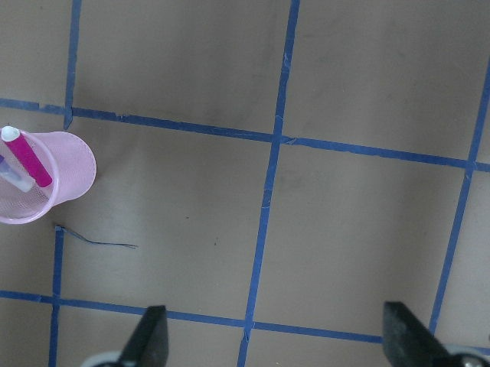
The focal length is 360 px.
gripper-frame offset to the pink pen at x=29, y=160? left by 0.217 metres, up by 0.059 metres, forward by 0.182 metres
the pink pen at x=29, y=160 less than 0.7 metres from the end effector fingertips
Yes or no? yes
